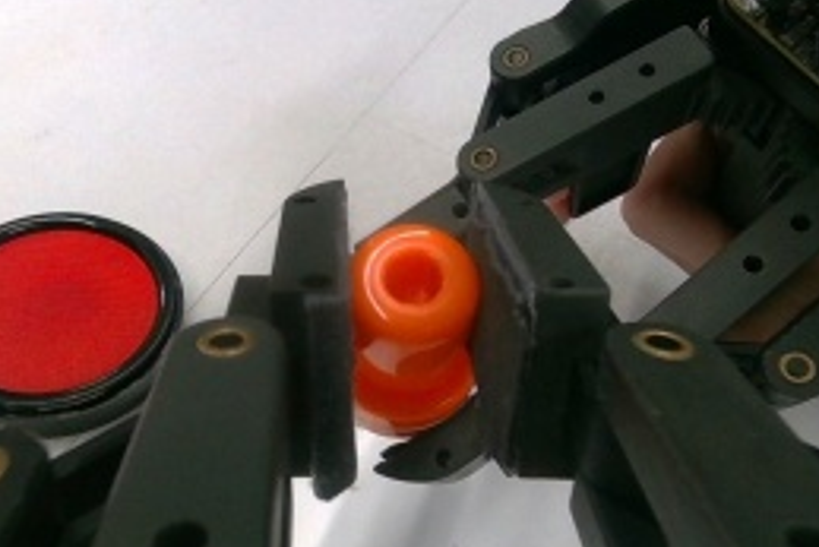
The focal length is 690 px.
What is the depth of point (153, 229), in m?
0.224
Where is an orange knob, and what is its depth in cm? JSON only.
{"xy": [412, 270], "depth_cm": 10.4}
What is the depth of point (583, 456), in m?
0.084
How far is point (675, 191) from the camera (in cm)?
16.9
